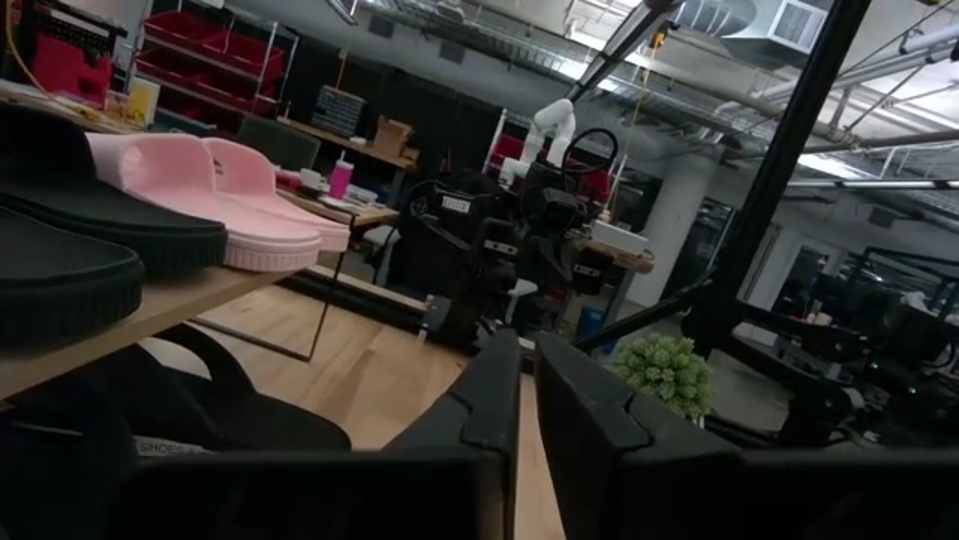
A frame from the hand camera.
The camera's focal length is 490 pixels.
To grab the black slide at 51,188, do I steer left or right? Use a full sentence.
To bring the tool in line with the black slide at 51,188, nudge it left.
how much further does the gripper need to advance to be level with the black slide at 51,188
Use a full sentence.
Projected onto the approach axis, the distance from the fingertips to the black slide at 51,188 comes to 0.185m.
